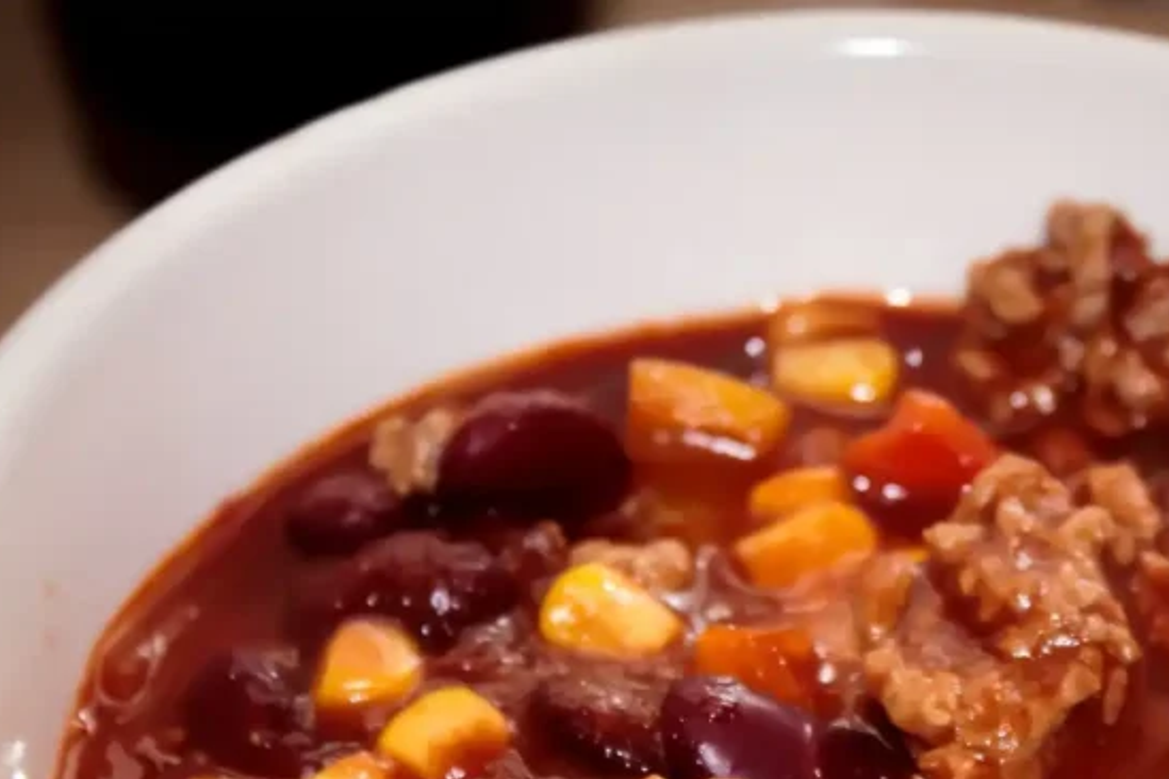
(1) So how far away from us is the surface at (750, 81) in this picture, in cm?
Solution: 28.2
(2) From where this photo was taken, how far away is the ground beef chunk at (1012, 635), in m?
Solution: 0.236
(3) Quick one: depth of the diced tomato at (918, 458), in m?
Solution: 0.267
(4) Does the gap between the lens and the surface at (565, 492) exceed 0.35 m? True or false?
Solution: False
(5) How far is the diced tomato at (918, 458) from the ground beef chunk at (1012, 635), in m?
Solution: 0.034
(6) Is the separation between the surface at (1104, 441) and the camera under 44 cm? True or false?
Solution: True
